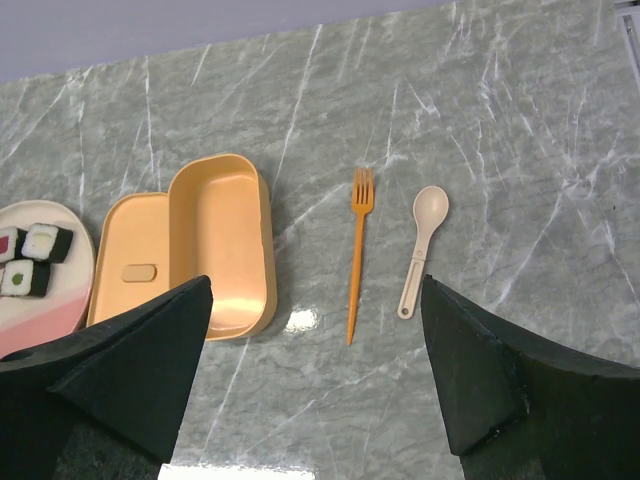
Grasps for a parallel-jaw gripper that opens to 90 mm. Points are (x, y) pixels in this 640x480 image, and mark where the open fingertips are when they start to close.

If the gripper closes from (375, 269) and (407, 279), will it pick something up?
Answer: No

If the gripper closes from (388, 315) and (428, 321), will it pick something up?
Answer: No

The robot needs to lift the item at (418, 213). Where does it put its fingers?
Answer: [[404, 244], [439, 254]]

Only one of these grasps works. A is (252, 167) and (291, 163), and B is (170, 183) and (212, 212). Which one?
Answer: B

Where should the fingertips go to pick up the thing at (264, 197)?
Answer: [[251, 232], [291, 228]]

